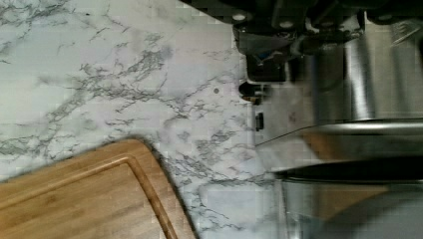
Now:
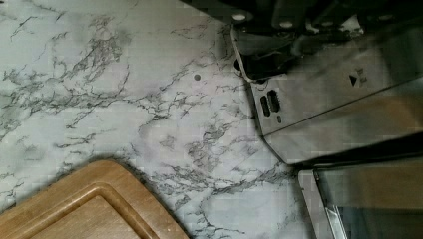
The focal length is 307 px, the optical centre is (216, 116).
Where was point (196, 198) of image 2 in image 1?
[196, 182]
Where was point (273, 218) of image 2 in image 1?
[253, 212]
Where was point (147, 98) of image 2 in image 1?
[175, 100]
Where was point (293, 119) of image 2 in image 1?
[269, 136]
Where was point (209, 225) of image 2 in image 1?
[201, 205]
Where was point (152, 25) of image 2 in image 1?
[190, 45]
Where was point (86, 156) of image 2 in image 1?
[124, 134]
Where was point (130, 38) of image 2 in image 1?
[172, 53]
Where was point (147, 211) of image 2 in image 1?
[157, 182]
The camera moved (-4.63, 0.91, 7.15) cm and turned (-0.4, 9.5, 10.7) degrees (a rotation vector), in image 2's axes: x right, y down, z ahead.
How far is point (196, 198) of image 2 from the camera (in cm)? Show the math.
Same point in image 1: (196, 182)
Lens distortion: small
With the camera's turn undone = (196, 182) rotated by (0.4, -9.5, -10.7) degrees = (157, 189)
Parallax in x = 157 - 196 = -39 px
Pixels from centre = 157 - 216 = -59 px
Depth = (focal length · move right - pixels from centre · move ahead) / parallax = (307 · (-4.63) - (-59) · 7.15) / (-39) = (-1421.41 - (-421.85)) / (-39) = -999.56 / (-39) = 25.6 cm
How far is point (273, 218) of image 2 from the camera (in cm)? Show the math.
Same point in image 1: (253, 212)
Lens distortion: small
With the camera's turn undone = (253, 212) rotated by (0.4, -9.5, -10.7) degrees = (219, 205)
Parallax in x = 219 - 273 = -54 px
Pixels from centre = 219 - 216 = 3 px
Depth = (focal length · move right - pixels from centre · move ahead) / parallax = (307 · (-4.63) - 3 · 7.15) / (-54) = (-1421.41 - 21.45) / (-54) = -1442.86 / (-54) = 26.7 cm
